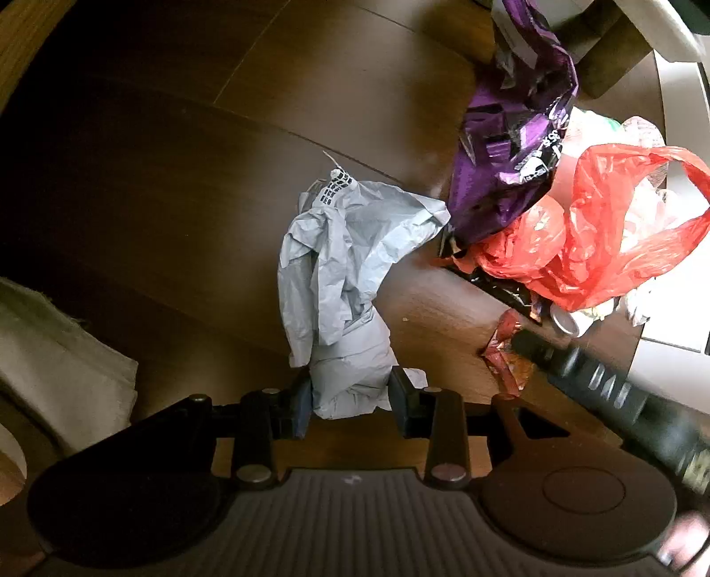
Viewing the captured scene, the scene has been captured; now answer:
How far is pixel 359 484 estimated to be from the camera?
57 millimetres

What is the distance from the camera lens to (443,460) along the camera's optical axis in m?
0.063

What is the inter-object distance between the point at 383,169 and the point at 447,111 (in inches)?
3.11

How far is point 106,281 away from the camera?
0.637 feet

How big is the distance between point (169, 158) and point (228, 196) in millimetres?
56

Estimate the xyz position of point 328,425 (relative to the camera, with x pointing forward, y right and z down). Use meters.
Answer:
(0.237, -0.019, 0.095)

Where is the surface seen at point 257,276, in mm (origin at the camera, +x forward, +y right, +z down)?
(217, -64, -14)

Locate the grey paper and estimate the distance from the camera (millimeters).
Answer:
(350, 283), 132 millimeters

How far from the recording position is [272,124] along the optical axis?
8.14 inches

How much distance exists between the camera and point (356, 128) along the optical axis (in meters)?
0.219

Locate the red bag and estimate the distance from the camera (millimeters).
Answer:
[589, 247], 167 millimeters

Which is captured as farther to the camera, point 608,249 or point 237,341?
point 237,341

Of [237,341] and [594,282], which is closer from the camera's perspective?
[594,282]

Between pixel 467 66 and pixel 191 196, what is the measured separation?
251mm

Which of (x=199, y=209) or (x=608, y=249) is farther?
(x=199, y=209)

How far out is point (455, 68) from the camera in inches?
8.92

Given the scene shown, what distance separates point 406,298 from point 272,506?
0.199m

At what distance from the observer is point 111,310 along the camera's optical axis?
0.646 ft

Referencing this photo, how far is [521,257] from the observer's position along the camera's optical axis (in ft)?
0.634

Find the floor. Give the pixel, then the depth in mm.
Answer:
[176, 178], 198 mm
